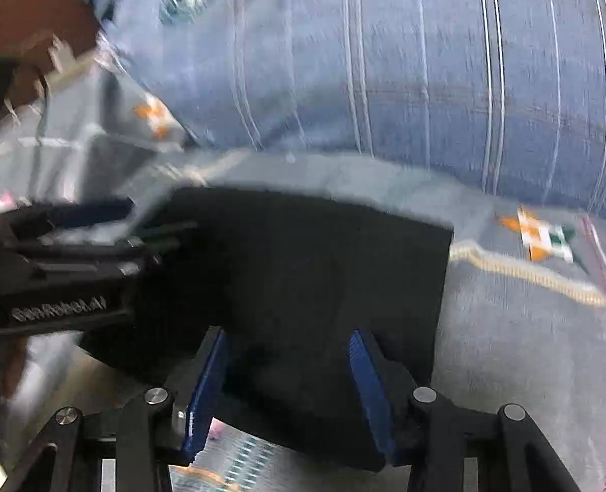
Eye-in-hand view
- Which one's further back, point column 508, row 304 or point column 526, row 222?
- Point column 526, row 222 is the farther one.
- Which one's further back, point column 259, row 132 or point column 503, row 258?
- Point column 259, row 132 is the farther one.
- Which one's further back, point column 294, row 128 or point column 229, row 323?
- Point column 294, row 128 is the farther one.
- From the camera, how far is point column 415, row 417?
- 6.7 cm or so.
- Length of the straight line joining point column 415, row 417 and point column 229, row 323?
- It's about 10.9 cm.
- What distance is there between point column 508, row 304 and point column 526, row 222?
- I'd say 12.5 cm.
